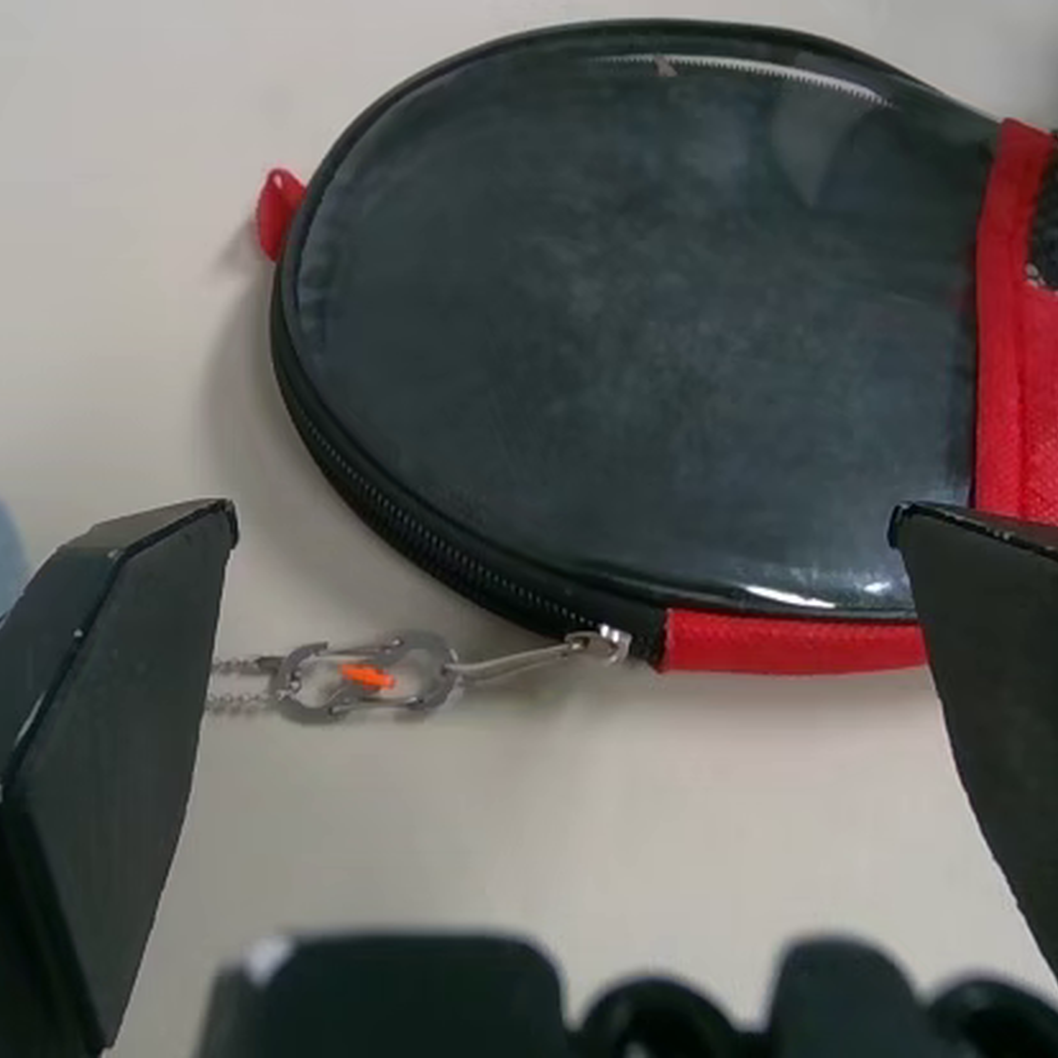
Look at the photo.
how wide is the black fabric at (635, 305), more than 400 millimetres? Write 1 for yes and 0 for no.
0
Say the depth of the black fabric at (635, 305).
21.4 centimetres
